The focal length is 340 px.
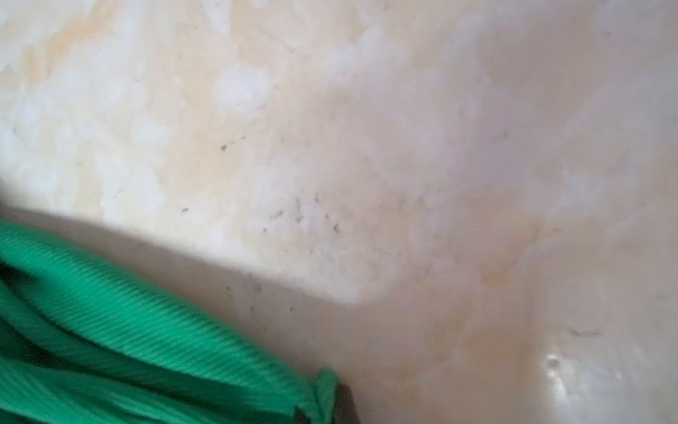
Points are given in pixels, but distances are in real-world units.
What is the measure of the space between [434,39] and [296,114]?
38 millimetres

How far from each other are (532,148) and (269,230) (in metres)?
0.07

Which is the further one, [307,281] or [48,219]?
[48,219]

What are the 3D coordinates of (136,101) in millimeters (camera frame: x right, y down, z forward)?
(-64, -33, 106)

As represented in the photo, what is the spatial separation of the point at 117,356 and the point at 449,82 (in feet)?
0.41

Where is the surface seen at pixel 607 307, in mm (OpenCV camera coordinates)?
(59, 20, 78)

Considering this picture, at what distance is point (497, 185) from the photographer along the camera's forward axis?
8.2 centimetres

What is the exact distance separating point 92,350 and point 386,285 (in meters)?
0.10

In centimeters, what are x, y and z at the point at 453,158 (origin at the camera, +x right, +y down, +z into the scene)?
(2.7, -1.2, 8.4)

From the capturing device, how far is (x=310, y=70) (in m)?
0.09

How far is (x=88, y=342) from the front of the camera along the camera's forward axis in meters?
0.11

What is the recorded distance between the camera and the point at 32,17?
4.50 inches

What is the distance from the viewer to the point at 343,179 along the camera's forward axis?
9.1cm

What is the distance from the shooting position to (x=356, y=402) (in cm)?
9.6

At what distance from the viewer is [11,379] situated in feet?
0.34

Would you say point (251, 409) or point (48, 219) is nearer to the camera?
point (251, 409)

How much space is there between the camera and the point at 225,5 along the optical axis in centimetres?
9.5

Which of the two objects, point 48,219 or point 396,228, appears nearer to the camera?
point 396,228

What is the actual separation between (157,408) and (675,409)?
0.13 metres

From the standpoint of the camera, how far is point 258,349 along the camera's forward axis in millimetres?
99

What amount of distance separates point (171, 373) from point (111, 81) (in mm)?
89
